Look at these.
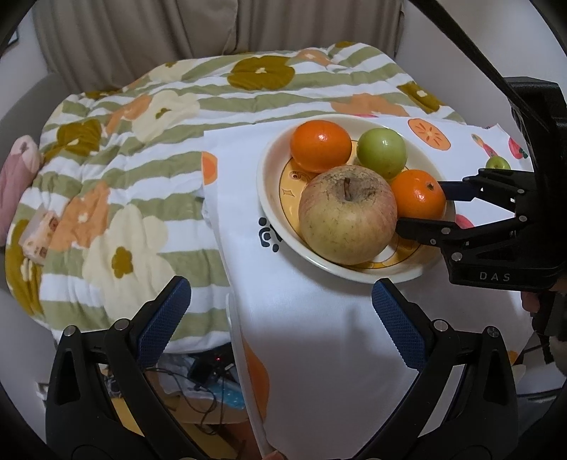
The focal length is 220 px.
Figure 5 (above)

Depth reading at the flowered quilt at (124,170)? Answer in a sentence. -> The camera sees the flowered quilt at (124,170) at a depth of 0.506m.
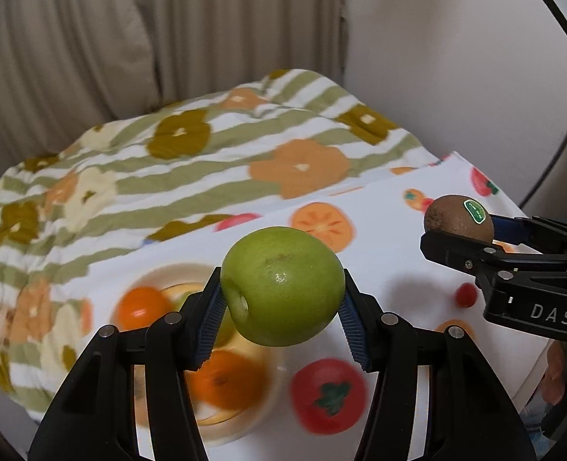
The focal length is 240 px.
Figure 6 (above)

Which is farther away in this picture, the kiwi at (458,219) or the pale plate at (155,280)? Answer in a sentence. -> From the camera's viewpoint, the farther of the kiwi at (458,219) and the pale plate at (155,280) is the pale plate.
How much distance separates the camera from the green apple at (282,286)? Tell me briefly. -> The depth of the green apple at (282,286) is 0.082m.
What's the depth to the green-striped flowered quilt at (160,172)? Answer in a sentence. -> The camera depth at the green-striped flowered quilt at (160,172) is 0.647m.
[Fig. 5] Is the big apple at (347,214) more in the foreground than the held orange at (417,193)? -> yes
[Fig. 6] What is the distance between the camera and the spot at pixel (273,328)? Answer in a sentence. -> The distance from the camera to the spot at pixel (273,328) is 0.080m.
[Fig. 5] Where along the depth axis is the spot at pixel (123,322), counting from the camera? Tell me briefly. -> The depth of the spot at pixel (123,322) is 0.062m.
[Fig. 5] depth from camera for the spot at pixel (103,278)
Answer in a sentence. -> The range from the camera to the spot at pixel (103,278) is 0.336m.
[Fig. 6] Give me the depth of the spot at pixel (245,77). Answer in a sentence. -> Relative to the camera, the spot at pixel (245,77) sits at a depth of 1.049m.
